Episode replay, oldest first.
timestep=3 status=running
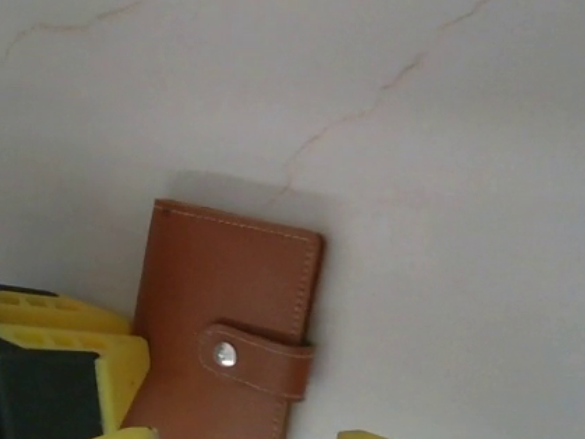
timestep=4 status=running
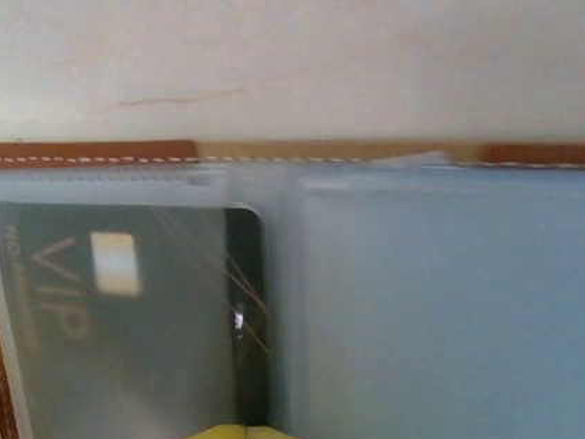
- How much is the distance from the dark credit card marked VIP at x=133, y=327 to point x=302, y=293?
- About 3.5 centimeters apart.
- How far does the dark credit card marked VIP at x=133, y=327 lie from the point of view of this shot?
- I'd estimate 10.0 centimeters.
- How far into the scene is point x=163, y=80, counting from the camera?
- I'd say 9.3 centimeters.
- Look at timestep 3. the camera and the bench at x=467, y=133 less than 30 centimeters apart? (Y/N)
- Y.
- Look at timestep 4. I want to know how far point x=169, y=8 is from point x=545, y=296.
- 7.2 centimeters or so.
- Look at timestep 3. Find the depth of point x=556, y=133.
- It's about 19.8 centimeters away.
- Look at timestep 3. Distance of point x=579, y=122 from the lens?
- I'd say 19.6 centimeters.
